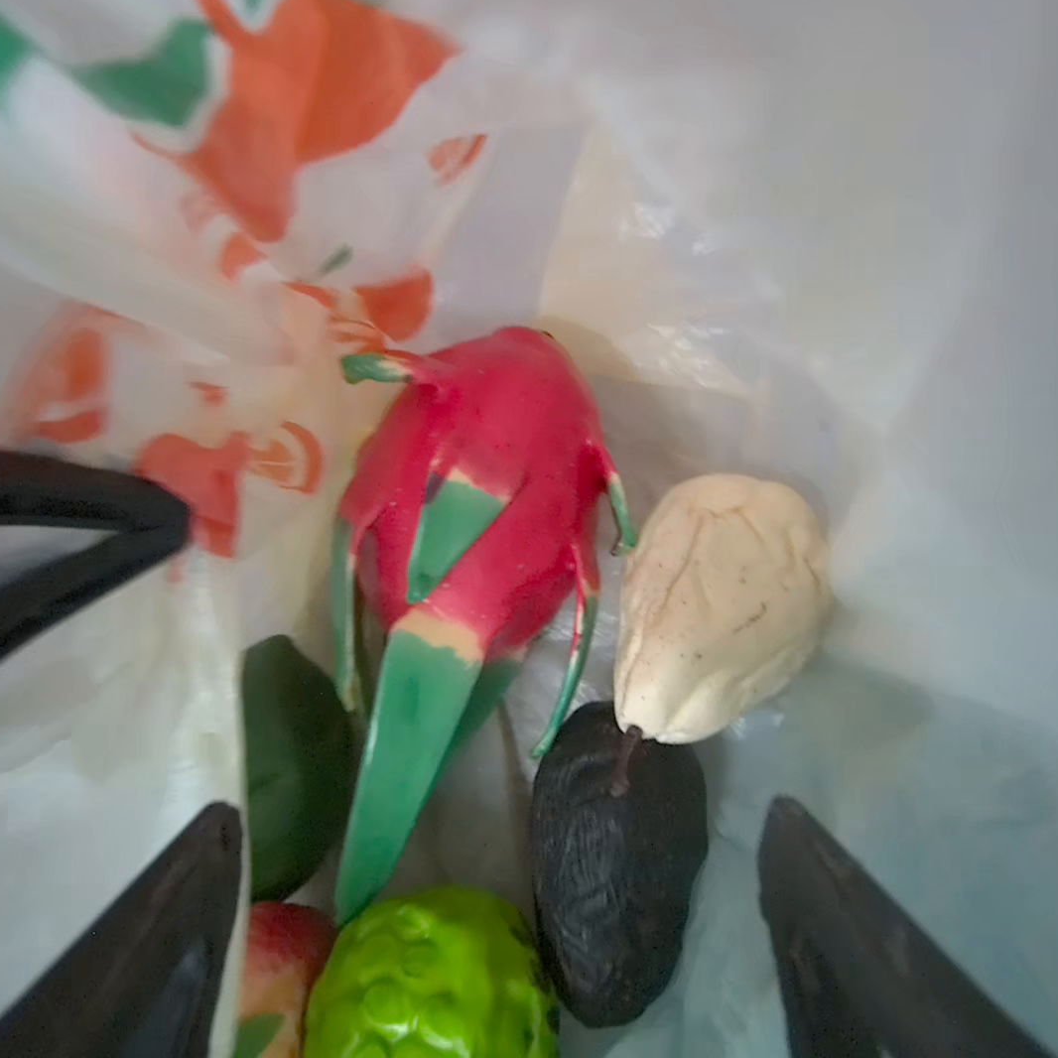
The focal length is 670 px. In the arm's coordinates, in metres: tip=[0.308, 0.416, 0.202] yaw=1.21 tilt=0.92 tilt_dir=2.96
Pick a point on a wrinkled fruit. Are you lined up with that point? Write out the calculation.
Wrinkled fruit: pixel (616, 877)
Spot straight below the gripper: (592, 803)
Gap right in the image ≈ 0.006 m
Gap up in the image ≈ -0.019 m
Image right, in the arm's axes = (cos(yaw), sin(yaw)) = (cos(1.21), sin(1.21)) = (0.353, 0.936)
Image up, in the arm's axes = (-sin(yaw), cos(yaw)) = (-0.936, 0.353)
Move = gap right × image right + gap up × image up = 0.006 × (0.353, 0.936) + (-0.019) × (-0.936, 0.353) = (0.020, -0.001) m
New position = tip + move = (0.308, 0.416) + (0.020, -0.001) = (0.328, 0.415) m
Length of the move = √(0.020² + (-0.001)²) = 0.02002 m
Lined up (within 0.02 m)? 0.02002 ≥ 0.02, so no
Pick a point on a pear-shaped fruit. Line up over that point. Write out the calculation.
Pear-shaped fruit: pixel (723, 599)
Spot straight below the gripper: (592, 803)
Gap right in the image ≈ 0.046 m
Gap up in the image ≈ 0.054 m
Image right, in the arm's axes = (cos(yaw), sin(yaw)) = (cos(1.21), sin(1.21)) = (0.353, 0.936)
Image up, in the arm's axes = (-sin(yaw), cos(yaw)) = (-0.936, 0.353)
Move = gap right × image right + gap up × image up = 0.046 × (0.353, 0.936) + 0.054 × (-0.936, 0.353) = (-0.034, 0.062) m
New position = tip + move = (0.308, 0.416) + (-0.034, 0.062) = (0.274, 0.478) m
Length of the move = √((-0.034)² + 0.062²) = 0.071 m
Lined up before the move (within 0.02 m)? 0.071 ≥ 0.02, so no
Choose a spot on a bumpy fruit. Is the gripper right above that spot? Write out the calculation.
Bumpy fruit: pixel (430, 982)
Spot straight below the gripper: (592, 803)
Gap right in the image ≈ -0.046 m
Gap up in the image ≈ -0.041 m
Image right, in the arm's axes = (cos(yaw), sin(yaw)) = (cos(1.21), sin(1.21)) = (0.353, 0.936)
Image up, in the arm's axes = (-sin(yaw), cos(yaw)) = (-0.936, 0.353)
Move = gap right × image right + gap up × image up = -0.046 × (0.353, 0.936) + (-0.041) × (-0.936, 0.353) = (0.022, -0.058) m
New position = tip + move = (0.308, 0.416) + (0.022, -0.058) = (0.330, 0.358) m
Length of the move = √(0.022² + (-0.058)²) = 0.062 m
Lined up (within 0.02 m)? 0.062 ≥ 0.02, so no
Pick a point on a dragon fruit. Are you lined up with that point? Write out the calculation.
Dragon fruit: pixel (469, 495)
Spot straight below the gripper: (592, 803)
Gap right in the image ≈ -0.026 m
Gap up in the image ≈ 0.080 m
Image right, in the arm's axes = (cos(yaw), sin(yaw)) = (cos(1.21), sin(1.21)) = (0.353, 0.936)
Image up, in the arm's axes = (-sin(yaw), cos(yaw)) = (-0.936, 0.353)
Move = gap right × image right + gap up × image up = -0.026 × (0.353, 0.936) + 0.080 × (-0.936, 0.353) = (-0.084, 0.004) m
New position = tip + move = (0.308, 0.416) + (-0.084, 0.004) = (0.224, 0.420) m
Length of the move = √((-0.084)² + 0.004²) = 0.084 m
Lined up (within 0.02 m)? 0.084 ≥ 0.02, so no
